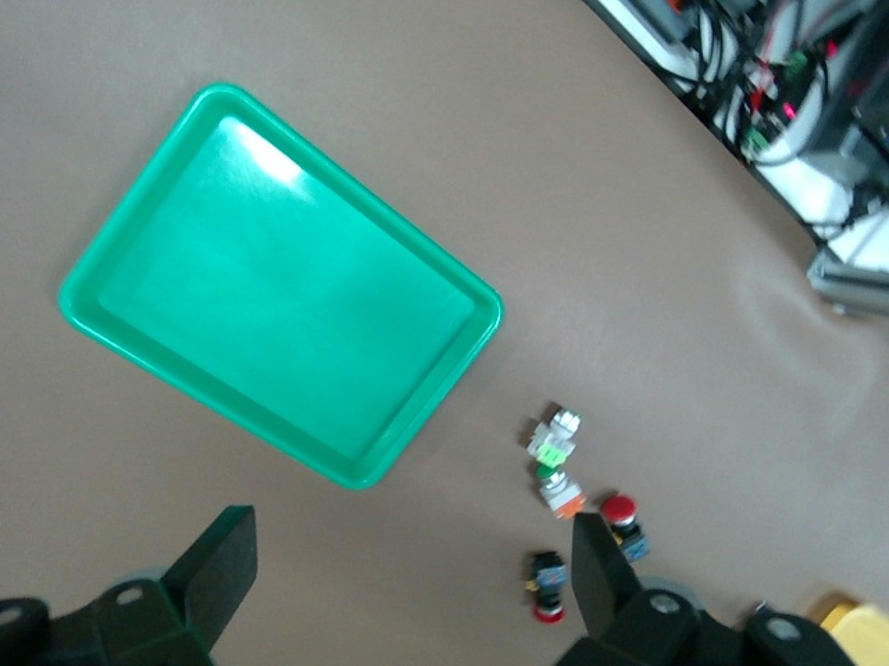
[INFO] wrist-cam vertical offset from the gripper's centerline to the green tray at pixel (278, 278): 8.9 centimetres up
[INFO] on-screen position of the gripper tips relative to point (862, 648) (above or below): above
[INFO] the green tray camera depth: 51.0 centimetres
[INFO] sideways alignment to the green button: 12.5 centimetres to the right
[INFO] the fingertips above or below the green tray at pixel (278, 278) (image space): below
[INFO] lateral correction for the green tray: 15.2 centimetres to the left
